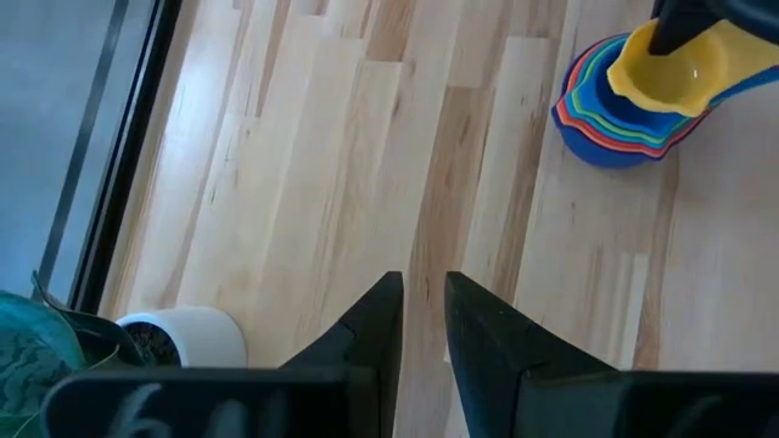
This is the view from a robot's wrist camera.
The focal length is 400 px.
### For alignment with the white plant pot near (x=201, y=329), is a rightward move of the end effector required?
no

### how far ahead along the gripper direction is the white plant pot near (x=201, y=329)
approx. 18.1 cm

